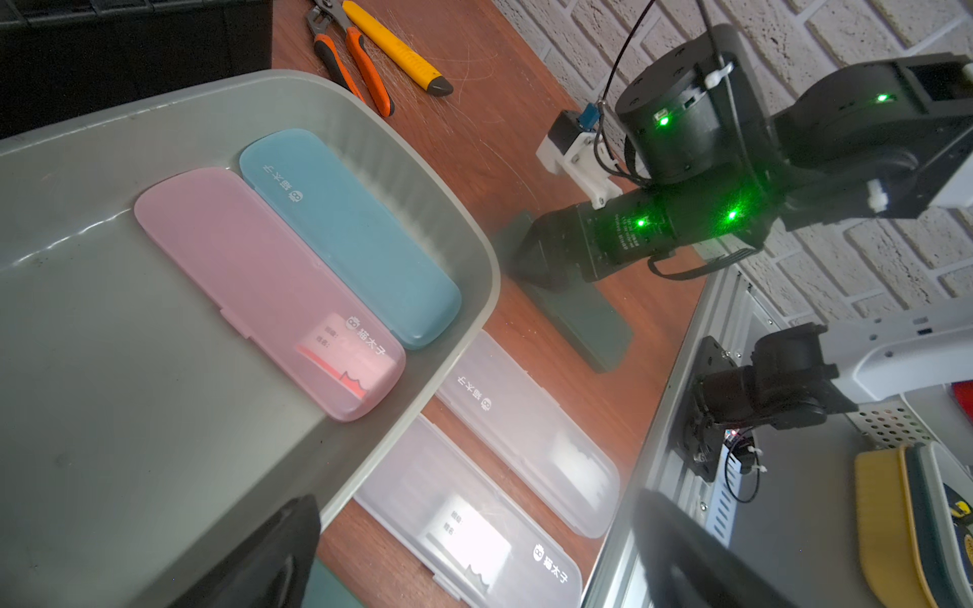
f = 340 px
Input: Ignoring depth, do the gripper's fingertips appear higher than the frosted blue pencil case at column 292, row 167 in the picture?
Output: no
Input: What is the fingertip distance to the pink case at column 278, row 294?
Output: 23.3 centimetres
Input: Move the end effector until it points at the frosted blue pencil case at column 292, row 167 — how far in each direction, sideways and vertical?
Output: left by 16.4 centimetres, then up by 6.0 centimetres
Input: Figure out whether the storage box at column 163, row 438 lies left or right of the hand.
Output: left
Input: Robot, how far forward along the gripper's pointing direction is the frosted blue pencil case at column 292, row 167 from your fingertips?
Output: 25.7 centimetres
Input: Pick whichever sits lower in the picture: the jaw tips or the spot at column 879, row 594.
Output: the spot at column 879, row 594
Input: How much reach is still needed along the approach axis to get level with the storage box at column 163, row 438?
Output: 9.5 centimetres
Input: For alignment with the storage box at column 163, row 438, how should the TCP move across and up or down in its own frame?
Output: left by 19.7 centimetres, then down by 7.3 centimetres
